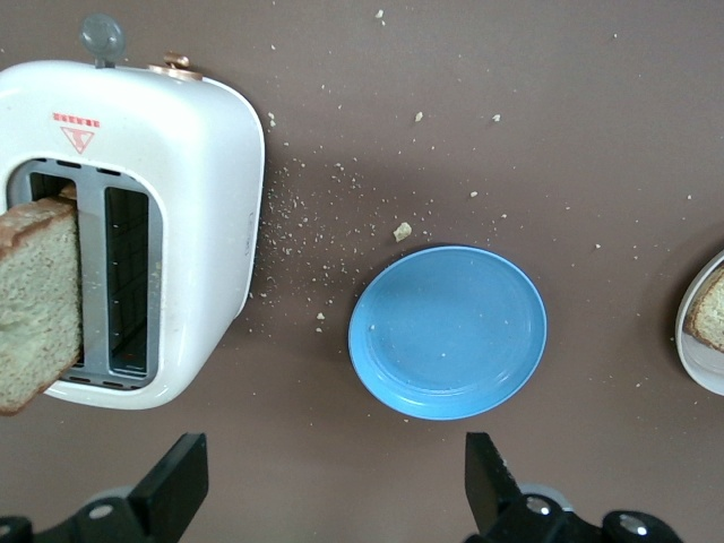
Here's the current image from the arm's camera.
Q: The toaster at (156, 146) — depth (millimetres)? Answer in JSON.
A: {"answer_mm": 237}
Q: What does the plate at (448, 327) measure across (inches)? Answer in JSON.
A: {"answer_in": 7.8}
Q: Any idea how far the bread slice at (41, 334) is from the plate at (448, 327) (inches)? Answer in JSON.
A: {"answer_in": 13.4}
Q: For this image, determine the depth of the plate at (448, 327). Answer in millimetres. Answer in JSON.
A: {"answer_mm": 453}
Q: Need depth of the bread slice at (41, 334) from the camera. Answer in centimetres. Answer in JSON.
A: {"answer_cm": 25.0}
